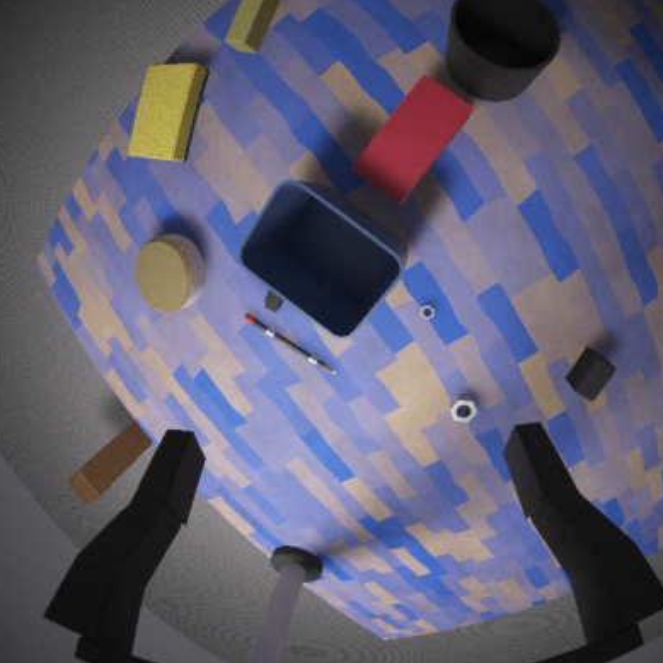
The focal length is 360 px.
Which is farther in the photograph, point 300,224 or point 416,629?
point 416,629

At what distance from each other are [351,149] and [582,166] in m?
0.218

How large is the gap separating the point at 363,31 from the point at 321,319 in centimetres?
27.7

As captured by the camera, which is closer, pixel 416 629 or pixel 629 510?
pixel 629 510

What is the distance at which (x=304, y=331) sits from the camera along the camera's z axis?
38.0cm

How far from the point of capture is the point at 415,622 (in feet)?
1.806

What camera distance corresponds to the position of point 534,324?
1.040ft

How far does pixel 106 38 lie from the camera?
100.8 cm

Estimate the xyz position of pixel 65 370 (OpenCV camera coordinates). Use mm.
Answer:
(-1548, 217, 1707)

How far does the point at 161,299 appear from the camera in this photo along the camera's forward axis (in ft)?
1.213

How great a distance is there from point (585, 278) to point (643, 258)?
0.243ft

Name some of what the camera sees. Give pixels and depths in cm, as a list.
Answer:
- block (413, 138): 25.1 cm
- nut (462, 415): 36.0 cm
- pencil (287, 343): 38.1 cm
- bin (322, 256): 34.4 cm
- mug (500, 40): 22.9 cm
- can (169, 273): 35.6 cm

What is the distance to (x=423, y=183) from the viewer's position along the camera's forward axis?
30.0cm

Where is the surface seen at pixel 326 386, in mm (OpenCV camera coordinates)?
(-6, 60, 396)

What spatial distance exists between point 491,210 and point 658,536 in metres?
0.612

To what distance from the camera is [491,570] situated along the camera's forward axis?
0.449 metres

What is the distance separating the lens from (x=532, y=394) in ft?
1.118

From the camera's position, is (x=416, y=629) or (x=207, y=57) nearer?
(x=207, y=57)
